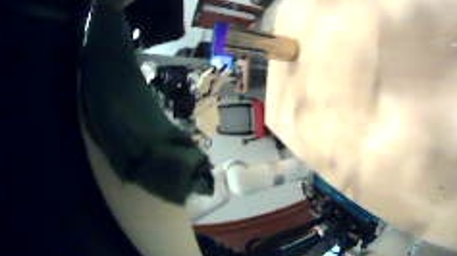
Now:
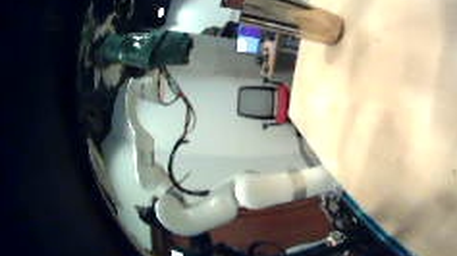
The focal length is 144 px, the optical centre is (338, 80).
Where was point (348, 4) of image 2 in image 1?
[302, 30]
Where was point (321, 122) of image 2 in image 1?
[289, 121]
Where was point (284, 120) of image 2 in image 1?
[262, 132]
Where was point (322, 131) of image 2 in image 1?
[292, 128]
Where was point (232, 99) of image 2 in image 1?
[214, 117]
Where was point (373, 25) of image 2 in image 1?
[316, 47]
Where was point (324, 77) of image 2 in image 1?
[289, 87]
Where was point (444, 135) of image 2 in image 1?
[357, 112]
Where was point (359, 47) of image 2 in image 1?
[309, 62]
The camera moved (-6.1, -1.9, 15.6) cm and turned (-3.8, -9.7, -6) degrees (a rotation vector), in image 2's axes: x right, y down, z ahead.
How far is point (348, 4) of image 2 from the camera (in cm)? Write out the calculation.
In image 1: (302, 30)
Lens distortion: too large to triangulate
Depth ≈ 41.3 cm
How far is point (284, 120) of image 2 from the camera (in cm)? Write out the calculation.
In image 1: (262, 132)
Lens distortion: too large to triangulate
Depth ≈ 153.7 cm
